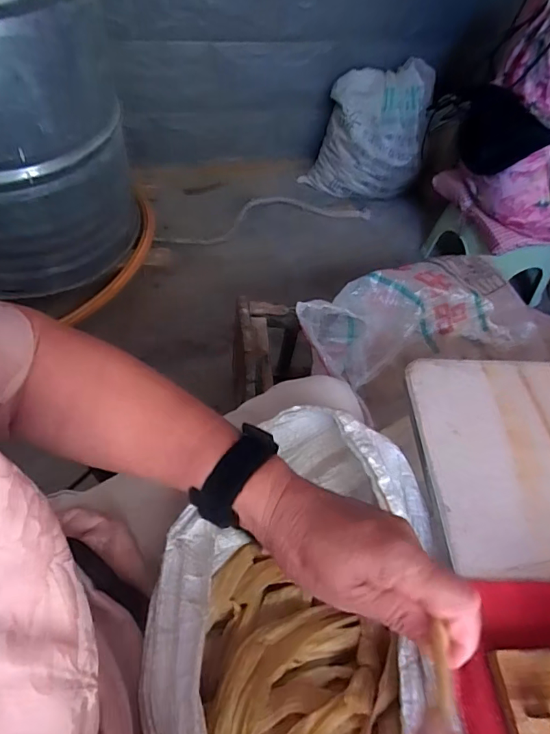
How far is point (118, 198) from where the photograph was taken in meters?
1.097

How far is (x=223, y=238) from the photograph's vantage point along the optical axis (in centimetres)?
134.2

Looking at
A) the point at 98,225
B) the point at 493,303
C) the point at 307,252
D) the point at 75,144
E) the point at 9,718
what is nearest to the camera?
the point at 9,718

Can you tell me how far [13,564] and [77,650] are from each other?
45mm

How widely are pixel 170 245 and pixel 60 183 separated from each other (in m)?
0.398

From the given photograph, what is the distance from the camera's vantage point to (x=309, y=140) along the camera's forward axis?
1.571 meters

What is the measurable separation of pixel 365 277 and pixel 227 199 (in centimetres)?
97.4

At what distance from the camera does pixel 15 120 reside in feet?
2.510

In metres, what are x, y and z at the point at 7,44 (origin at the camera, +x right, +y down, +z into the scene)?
(-0.406, -0.490, 0.691)

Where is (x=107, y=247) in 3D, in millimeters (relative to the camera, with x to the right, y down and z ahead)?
(-409, -292, 1119)

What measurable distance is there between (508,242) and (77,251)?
965 millimetres

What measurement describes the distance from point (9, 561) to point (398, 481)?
0.300 meters

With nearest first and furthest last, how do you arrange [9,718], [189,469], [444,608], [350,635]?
[9,718]
[444,608]
[189,469]
[350,635]

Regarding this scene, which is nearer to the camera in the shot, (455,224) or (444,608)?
(444,608)

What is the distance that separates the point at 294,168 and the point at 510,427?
133.8 centimetres

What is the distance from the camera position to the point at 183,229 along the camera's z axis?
1355mm

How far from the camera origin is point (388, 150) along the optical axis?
136.4cm

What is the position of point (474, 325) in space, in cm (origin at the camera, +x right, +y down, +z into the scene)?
(28.5, -5.9, 65.4)

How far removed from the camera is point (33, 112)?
0.767 metres

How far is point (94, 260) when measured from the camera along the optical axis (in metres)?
1.091

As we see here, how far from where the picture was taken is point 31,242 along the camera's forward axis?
950 millimetres

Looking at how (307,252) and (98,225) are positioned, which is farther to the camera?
(307,252)

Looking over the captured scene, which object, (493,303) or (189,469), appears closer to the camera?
(189,469)
